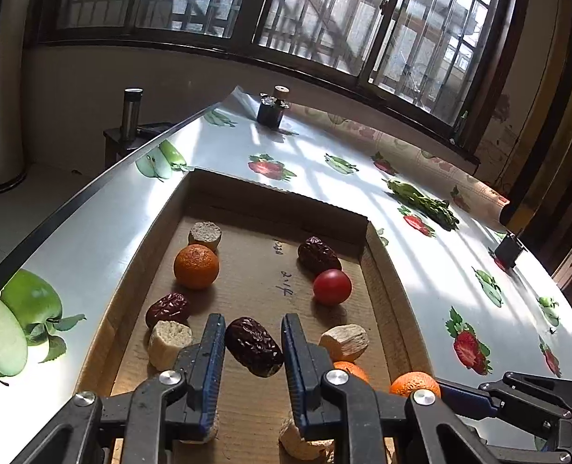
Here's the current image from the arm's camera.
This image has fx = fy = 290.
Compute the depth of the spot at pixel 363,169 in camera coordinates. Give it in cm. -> 60
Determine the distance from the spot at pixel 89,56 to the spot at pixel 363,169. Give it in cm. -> 147
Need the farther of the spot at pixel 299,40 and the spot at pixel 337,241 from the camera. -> spot at pixel 299,40
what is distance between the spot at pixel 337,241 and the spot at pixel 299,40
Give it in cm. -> 130
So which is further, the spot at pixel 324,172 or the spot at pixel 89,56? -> spot at pixel 89,56
